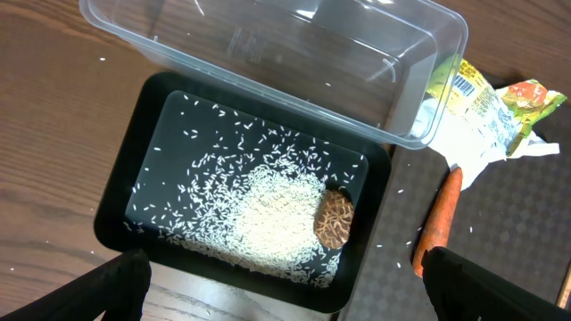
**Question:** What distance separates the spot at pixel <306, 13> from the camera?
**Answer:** The spot at pixel <306, 13> has a depth from the camera of 0.337 metres.

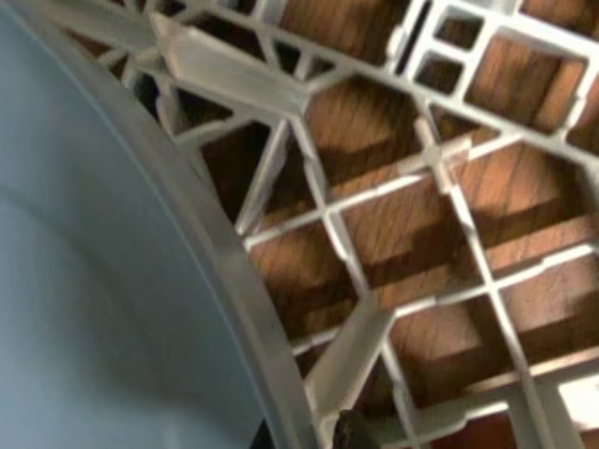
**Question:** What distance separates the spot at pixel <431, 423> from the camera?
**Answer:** The spot at pixel <431, 423> has a depth from the camera of 0.172 metres.

